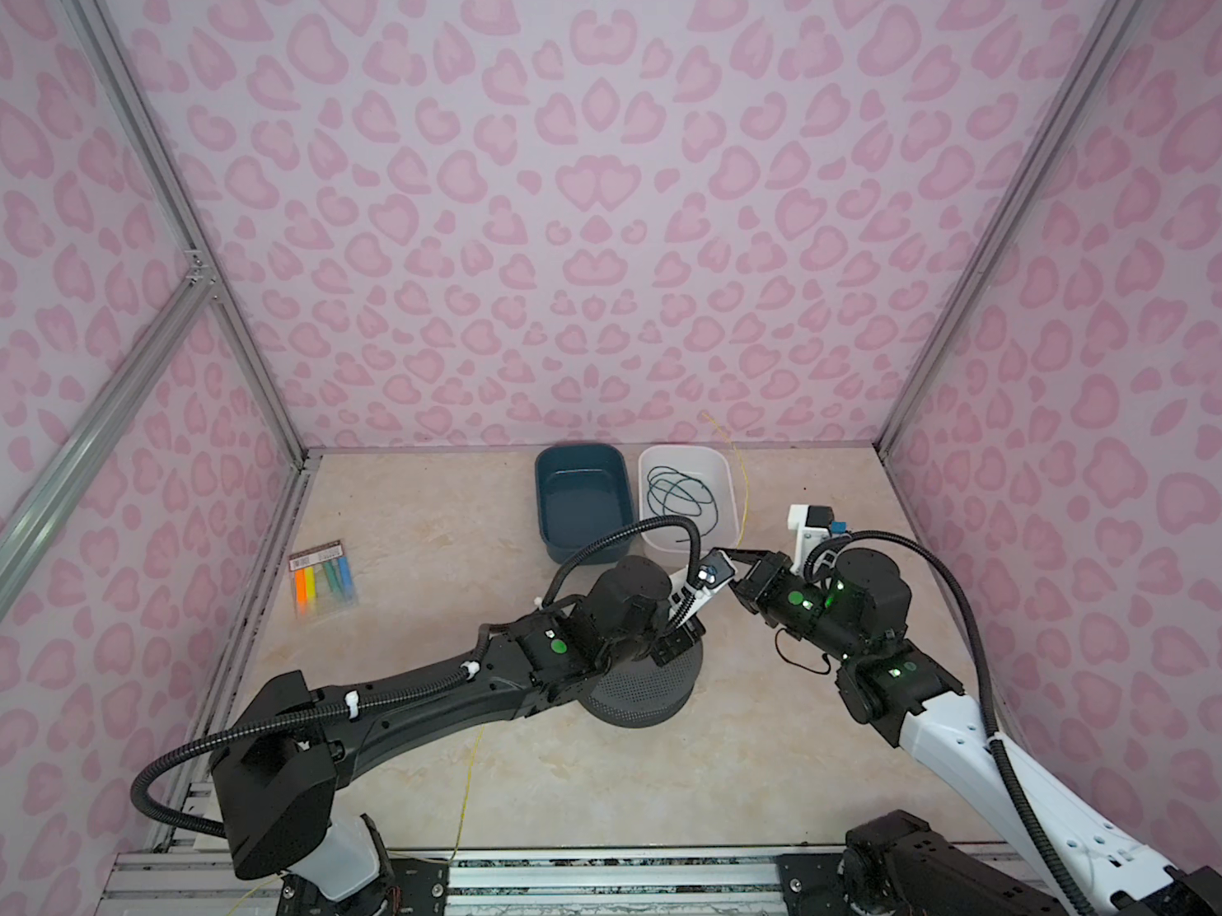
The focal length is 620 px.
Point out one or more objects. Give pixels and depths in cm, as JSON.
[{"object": "dark teal plastic tray", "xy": [587, 489], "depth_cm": 117.1}]
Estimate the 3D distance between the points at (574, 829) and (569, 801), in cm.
3.3
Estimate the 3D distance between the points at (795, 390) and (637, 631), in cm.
77.2
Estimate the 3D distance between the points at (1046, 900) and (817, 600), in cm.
29.8
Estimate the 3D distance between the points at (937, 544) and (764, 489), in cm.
31.9
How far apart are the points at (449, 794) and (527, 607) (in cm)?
29.9
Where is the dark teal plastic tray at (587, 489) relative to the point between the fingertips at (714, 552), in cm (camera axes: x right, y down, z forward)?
-14.1, -8.6, 40.1
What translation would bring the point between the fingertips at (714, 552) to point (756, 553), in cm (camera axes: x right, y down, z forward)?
3.8, -0.2, -4.7
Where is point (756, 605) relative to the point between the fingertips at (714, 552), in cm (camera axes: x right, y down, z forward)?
2.3, 5.1, -9.6
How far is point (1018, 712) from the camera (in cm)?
93.4
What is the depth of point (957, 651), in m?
0.963
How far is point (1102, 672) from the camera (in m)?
0.798
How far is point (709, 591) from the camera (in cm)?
62.5
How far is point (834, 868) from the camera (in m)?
0.761
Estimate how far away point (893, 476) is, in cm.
124.9
